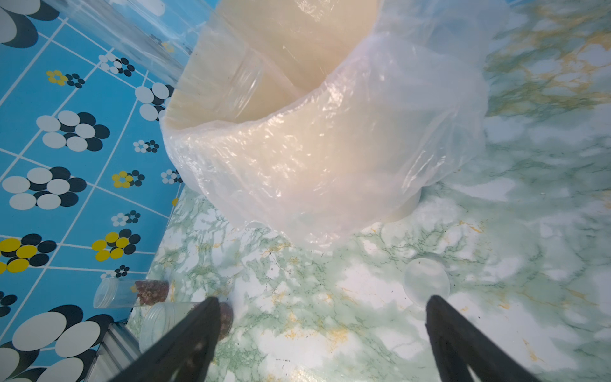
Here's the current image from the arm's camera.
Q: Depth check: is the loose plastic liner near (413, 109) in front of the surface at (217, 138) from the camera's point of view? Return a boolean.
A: true
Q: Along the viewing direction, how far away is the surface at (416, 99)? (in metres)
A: around 0.101 m
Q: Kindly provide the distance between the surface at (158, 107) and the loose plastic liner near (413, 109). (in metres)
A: around 0.823 m
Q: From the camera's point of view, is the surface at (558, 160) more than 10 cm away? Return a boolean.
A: true
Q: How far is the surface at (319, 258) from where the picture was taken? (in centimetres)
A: around 35.9 cm
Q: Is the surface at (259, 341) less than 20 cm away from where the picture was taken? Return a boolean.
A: false
